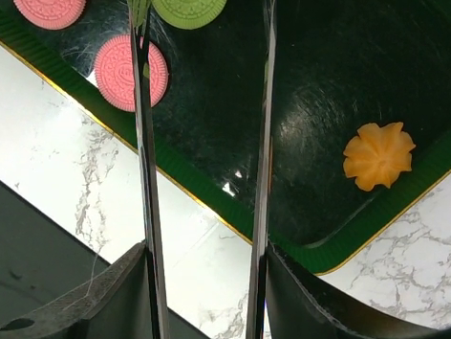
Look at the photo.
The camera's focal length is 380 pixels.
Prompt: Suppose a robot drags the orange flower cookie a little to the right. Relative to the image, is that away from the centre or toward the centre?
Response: away from the centre

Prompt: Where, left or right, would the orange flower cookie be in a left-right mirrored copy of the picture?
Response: left

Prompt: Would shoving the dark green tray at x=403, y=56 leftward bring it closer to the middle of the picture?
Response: yes

